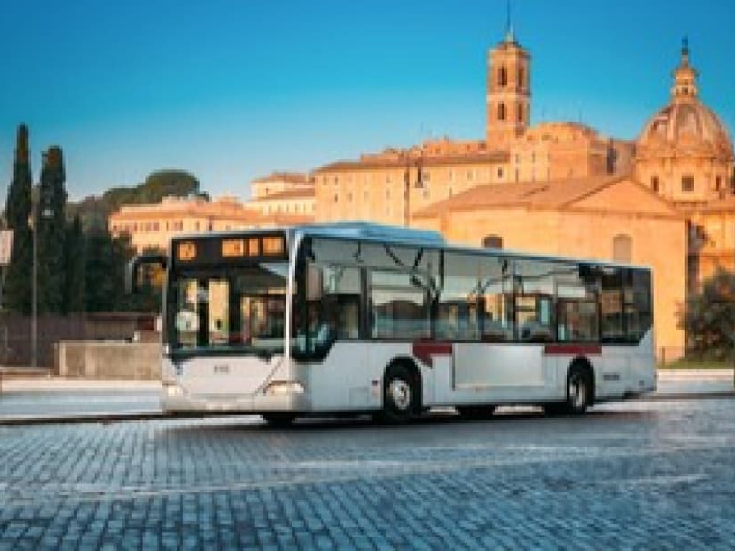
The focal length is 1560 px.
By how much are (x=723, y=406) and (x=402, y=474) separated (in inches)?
708

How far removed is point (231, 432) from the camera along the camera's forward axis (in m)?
20.7

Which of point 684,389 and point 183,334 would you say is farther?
point 684,389

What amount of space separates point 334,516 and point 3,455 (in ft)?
21.2

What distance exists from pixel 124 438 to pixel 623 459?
20.9 feet

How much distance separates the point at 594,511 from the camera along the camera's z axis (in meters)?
10.6

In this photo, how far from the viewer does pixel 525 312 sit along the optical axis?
25.3 metres

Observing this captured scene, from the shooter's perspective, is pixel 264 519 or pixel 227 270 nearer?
pixel 264 519

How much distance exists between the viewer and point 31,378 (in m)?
44.5

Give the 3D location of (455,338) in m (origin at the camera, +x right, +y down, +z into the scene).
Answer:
(1.33, 0.96, 23.65)

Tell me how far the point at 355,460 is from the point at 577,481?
3011 millimetres

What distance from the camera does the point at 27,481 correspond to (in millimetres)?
12542

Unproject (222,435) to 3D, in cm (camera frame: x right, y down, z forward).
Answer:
(-185, 204, 1994)

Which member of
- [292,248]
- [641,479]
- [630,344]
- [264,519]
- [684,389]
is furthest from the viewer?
[684,389]

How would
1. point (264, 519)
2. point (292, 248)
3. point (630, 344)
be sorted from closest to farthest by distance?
point (264, 519) → point (292, 248) → point (630, 344)

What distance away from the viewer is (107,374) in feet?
139

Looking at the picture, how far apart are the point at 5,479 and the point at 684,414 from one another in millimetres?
15943

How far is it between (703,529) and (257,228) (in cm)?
1298

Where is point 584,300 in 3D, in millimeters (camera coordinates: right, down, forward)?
(3735, 427, 26964)

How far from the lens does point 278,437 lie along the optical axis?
63.9 feet

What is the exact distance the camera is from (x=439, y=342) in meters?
23.3

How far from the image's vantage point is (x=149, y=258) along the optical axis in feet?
72.4

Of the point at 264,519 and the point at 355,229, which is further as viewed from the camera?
the point at 355,229
